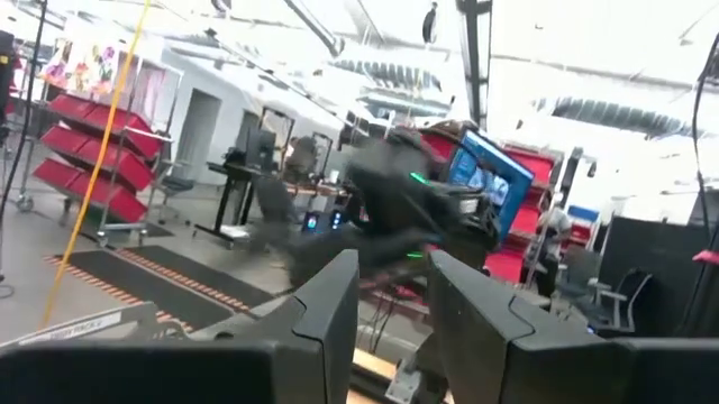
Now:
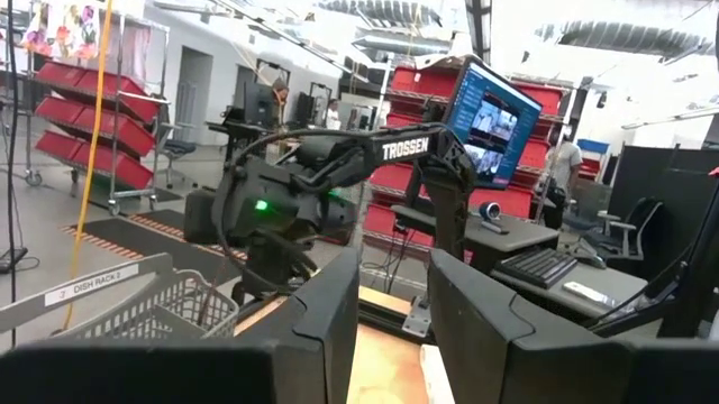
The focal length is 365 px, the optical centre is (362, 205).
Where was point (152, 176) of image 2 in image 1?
[145, 211]
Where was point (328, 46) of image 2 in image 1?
[333, 100]
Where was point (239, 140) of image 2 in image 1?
[237, 182]
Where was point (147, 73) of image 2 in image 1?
[156, 111]
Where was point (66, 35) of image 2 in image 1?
[84, 71]
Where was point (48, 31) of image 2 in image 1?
[68, 66]
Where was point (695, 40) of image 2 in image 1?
[677, 123]
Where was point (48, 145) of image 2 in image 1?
[47, 172]
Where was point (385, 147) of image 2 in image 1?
moved
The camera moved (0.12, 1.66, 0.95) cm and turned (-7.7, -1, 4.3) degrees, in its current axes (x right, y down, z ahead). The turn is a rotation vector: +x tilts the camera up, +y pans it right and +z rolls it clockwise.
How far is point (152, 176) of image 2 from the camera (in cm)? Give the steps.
Same point in image 1: (145, 211)
Lens distortion: small
Corrected for the turn = (145, 211) rotated by (7.7, 1, -4.3) degrees = (152, 178)
Disparity in y = 178 - 176 = 2 px, too small to triangulate
Estimated depth: about 361.0 cm
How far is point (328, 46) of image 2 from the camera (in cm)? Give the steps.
Same point in image 1: (333, 100)
Lens distortion: small
Corrected for the turn = (333, 100) rotated by (7.7, 1, -4.3) degrees = (328, 47)
Disparity in y = 47 - 46 = 1 px, too small to triangulate
Estimated depth: about 527.5 cm
